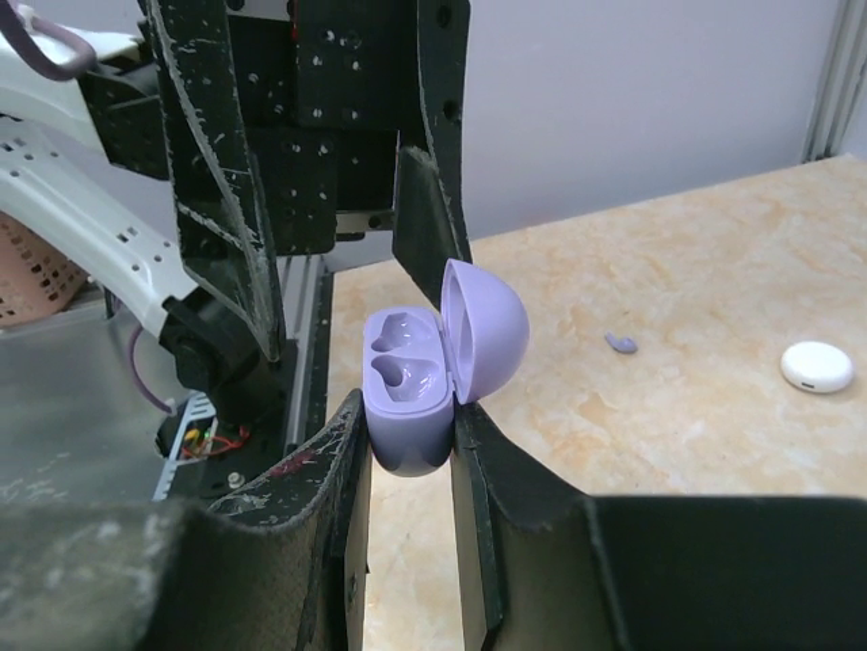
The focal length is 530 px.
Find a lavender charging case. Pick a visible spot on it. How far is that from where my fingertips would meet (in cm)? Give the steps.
Where the fingertips would meet: pixel (420, 402), depth ≈ 14.9 cm
Lavender charging case: pixel (426, 362), depth ≈ 12.7 cm
Forward = object depth - fingertip depth = 12.7 - 14.9 = -2.2 cm
Right of the fingertips ≈ 0.2 cm
Down from the fingertips ≈ -1.2 cm
Total distance = √(forward² + right² + down²) = √((-2.2)² + 0.2² + (-1.2)²) = 2.5 cm
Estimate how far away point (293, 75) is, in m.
0.18
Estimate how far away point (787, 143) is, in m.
0.74
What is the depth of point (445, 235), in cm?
17.8
